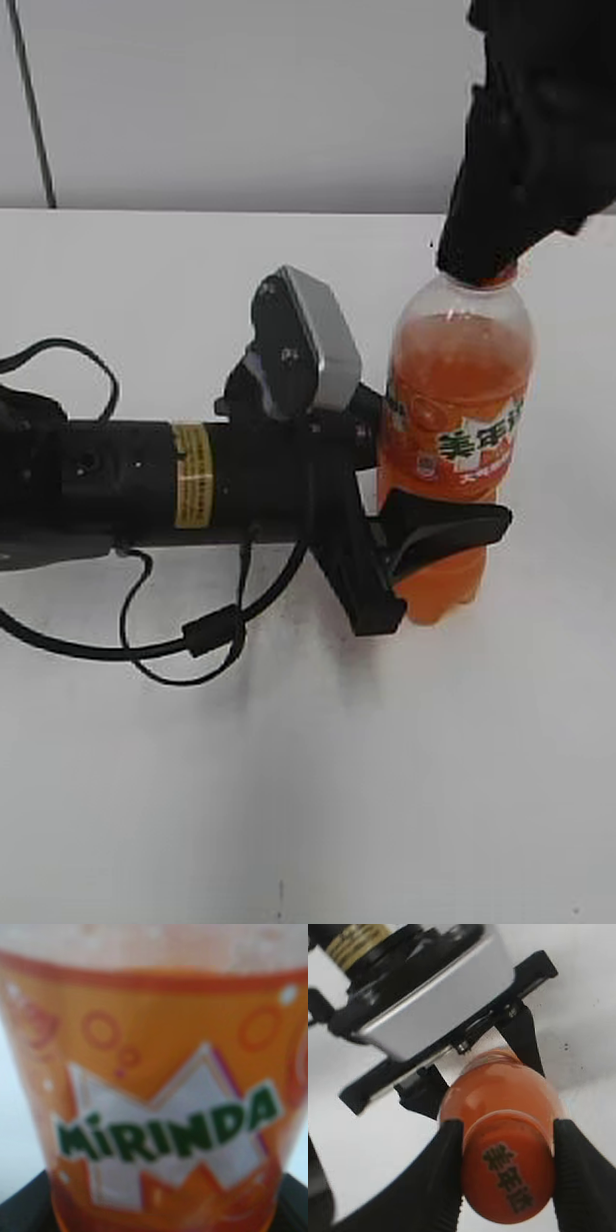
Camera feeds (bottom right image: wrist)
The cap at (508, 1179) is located 0.6 inches from the end effector's fingertips.
